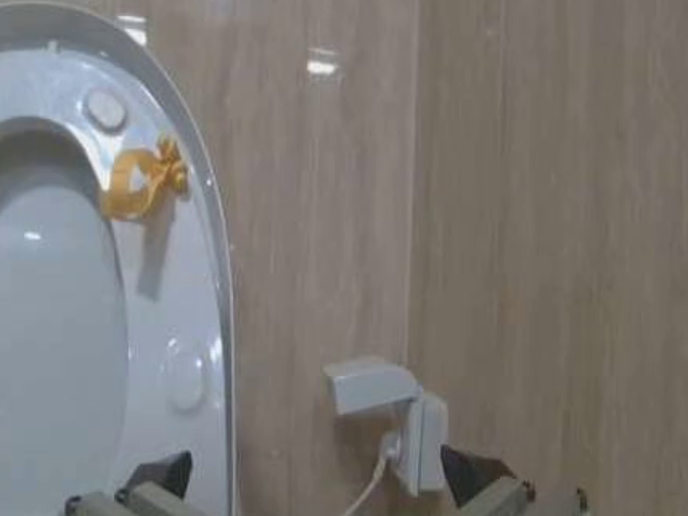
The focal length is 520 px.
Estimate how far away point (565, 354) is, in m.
0.51
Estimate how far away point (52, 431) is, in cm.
46.6
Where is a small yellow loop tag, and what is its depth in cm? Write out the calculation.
Location: (163, 171)
Edges: (100, 195), (184, 165)
Size in pixels = √((184 - 100)² + (195 - 165)²) = 89 px
True size ≈ 7.2 cm
Depth = focal length · true size / size in pixels = 520 · 7.2 / 89 = 42.1 cm
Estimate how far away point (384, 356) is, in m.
0.78
